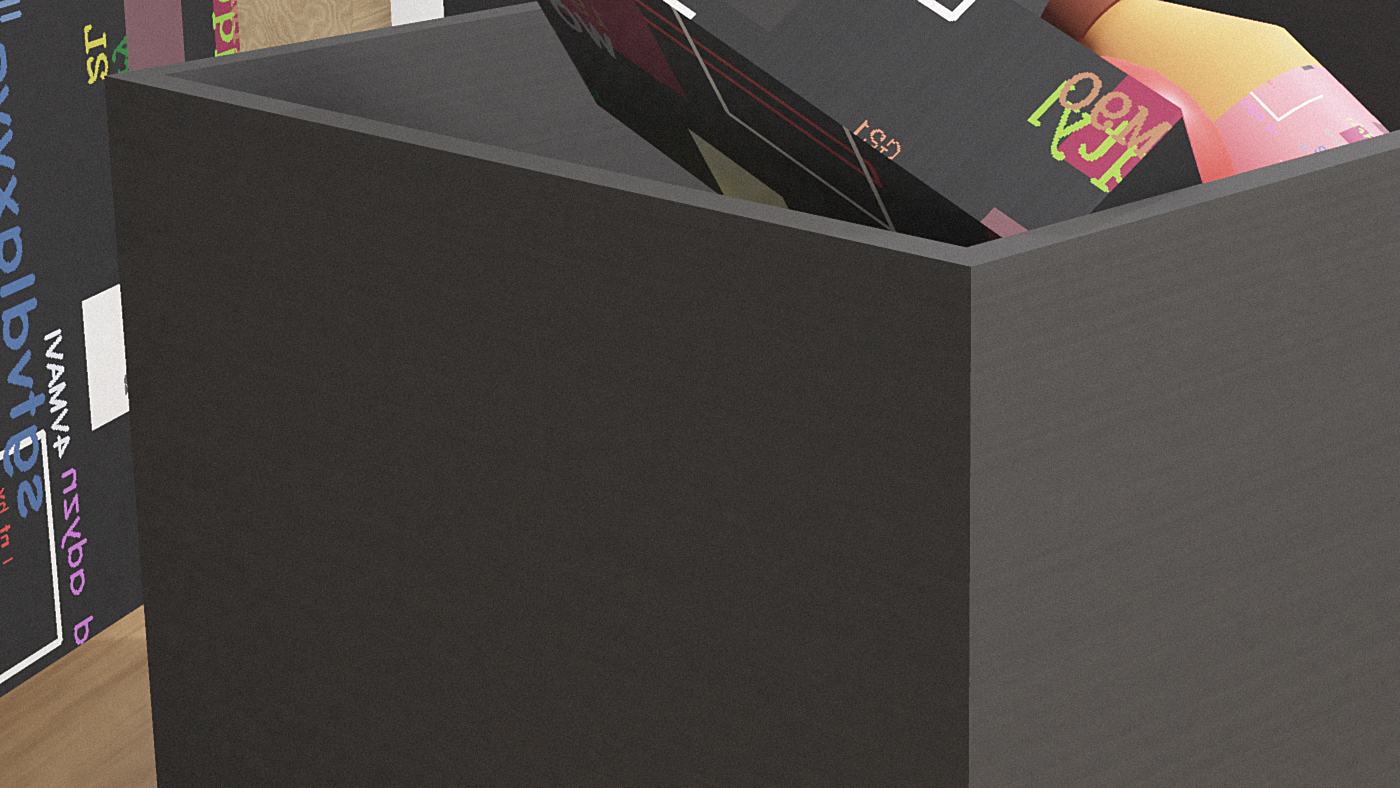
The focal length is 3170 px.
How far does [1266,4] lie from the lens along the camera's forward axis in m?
0.933

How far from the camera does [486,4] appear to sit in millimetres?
2207

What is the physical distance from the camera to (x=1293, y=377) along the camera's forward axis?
605mm

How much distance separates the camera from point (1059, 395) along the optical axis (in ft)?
1.825

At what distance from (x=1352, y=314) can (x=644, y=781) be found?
16.6 cm

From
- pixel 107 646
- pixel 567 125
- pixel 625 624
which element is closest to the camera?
pixel 625 624

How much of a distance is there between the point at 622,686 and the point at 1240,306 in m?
0.142

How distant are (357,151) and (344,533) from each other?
87 millimetres

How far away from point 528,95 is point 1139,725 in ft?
0.889

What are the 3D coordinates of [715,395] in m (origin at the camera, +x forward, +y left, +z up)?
(0.587, -0.003, 0.000)

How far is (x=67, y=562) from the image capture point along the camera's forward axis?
1.520 m

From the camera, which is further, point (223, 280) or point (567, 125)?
point (567, 125)

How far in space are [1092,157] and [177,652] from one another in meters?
0.278

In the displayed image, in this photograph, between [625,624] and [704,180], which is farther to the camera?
[704,180]

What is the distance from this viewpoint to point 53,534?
1.506 metres

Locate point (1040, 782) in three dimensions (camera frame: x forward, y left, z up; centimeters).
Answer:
(57.4, -6.2, -7.0)

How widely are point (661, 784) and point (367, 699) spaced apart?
3.72 inches

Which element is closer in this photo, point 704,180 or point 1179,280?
point 1179,280

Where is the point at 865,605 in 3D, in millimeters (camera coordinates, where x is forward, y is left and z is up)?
(569, -30, -38)

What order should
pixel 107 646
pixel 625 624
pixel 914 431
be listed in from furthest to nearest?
pixel 107 646 → pixel 625 624 → pixel 914 431

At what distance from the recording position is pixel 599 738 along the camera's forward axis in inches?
24.96

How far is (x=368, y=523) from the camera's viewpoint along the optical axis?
676mm

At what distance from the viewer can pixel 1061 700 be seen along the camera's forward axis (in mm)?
574
